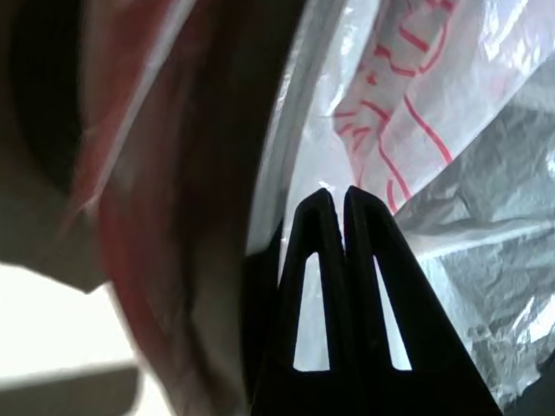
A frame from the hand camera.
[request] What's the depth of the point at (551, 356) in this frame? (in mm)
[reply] About 239 millimetres.
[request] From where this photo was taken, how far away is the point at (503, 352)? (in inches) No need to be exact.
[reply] About 9 inches.
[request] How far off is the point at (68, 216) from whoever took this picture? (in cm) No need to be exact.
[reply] About 39 centimetres.
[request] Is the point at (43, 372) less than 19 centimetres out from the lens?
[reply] No.
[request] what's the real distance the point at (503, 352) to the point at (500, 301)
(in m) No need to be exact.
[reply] About 0.02 metres.
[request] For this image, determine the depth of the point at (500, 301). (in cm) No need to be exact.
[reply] About 23 centimetres.
